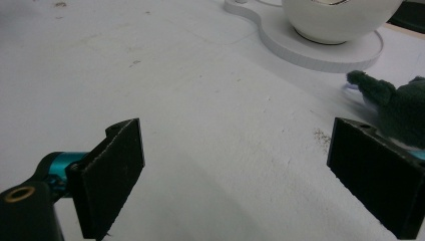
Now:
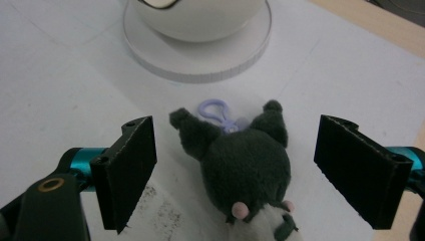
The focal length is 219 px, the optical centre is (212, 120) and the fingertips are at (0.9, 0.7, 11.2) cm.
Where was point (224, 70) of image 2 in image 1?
[359, 61]
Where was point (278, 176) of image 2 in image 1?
out of view
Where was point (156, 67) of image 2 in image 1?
[302, 56]
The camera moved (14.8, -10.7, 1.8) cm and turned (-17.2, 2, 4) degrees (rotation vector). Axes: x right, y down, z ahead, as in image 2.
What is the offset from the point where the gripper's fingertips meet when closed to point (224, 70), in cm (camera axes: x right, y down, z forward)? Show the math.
Match in image 1: (359, 61)
Lens distortion: small
Without the rotation = (359, 61) rotated by (17.2, -2, -4) degrees = (361, -28)
Parallax in x = 361 − 224 = 137 px
Pixels from centre = 361 − 212 = 149 px
Depth = (focal length × move right − pixels from centre × move ahead) / parallax = (219 × 14.8 − 149 × 1.8) / 137 = (3241.2 − 268.2) / 137 = 2973 / 137 = 21.7 cm
Right of the camera = (x − centre x) × depth / focal length = (224 − 212) × 21.7 / 219 = 1.2 cm
Down from the camera = (y − centre y) × depth / focal length = (70 − 120) × 21.7 / 219 = -5.0 cm
Offset = (right, down, depth) − fingertips = (1.2, -5.0, 21.7) − (0.9, 0.7, 11.2) = (0.3, -5.7, 10.5) cm
Between the fingers? no
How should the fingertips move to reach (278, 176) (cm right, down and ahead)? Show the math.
Match in image 1: out of view, so can't triangulate
Depth by eye ≈ 14.0 cm
Right of the camera = (x − centre x) × depth / focal length = (278 − 212) × 14.0 / 219 = 4.2 cm
Down from the camera = (y − centre y) × depth / focal length = (176 − 120) × 14.0 / 219 = 3.6 cm
Offset = (right, down, depth) − fingertips = (4.2, 3.6, 14.0) − (0.9, 0.7, 11.2) = (3.3, 2.9, 2.8) cm
Between the fingers? no
